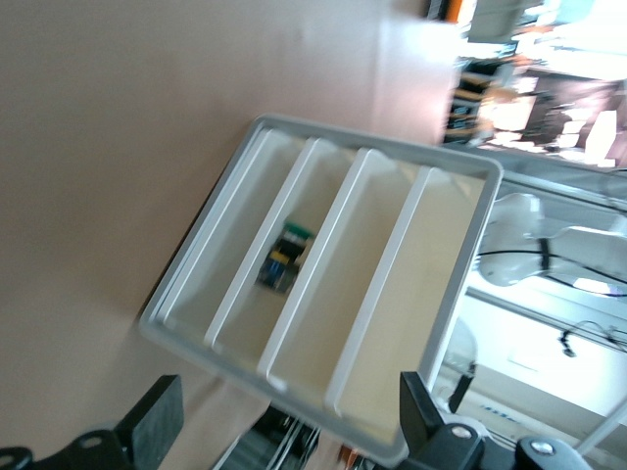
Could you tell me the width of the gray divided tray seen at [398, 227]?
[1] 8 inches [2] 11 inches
2
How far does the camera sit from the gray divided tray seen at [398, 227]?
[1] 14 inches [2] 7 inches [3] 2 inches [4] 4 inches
1
